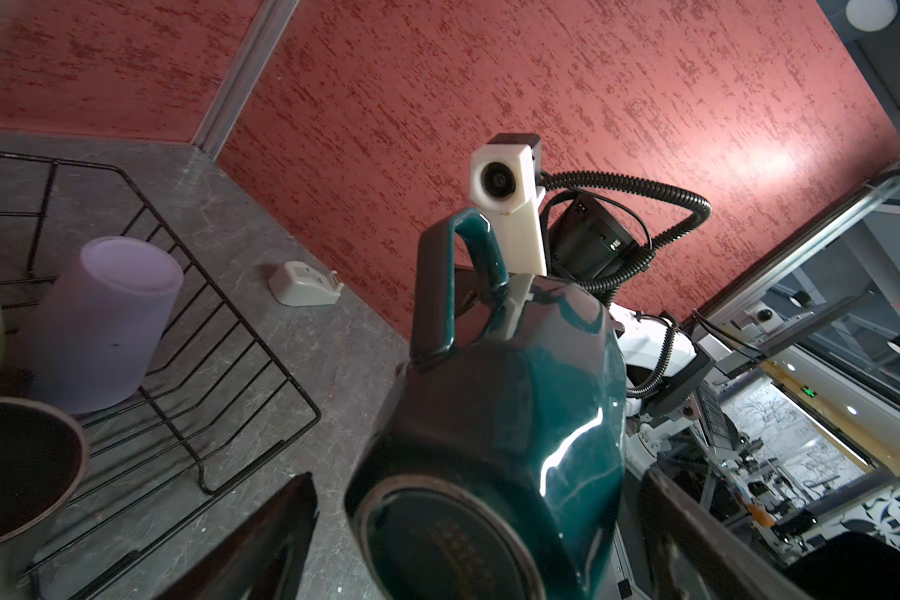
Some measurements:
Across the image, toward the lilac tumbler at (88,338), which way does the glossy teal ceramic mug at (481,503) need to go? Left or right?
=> left
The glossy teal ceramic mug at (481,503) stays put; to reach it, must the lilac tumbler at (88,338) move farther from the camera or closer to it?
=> closer
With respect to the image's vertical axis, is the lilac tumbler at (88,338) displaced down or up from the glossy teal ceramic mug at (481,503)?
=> up
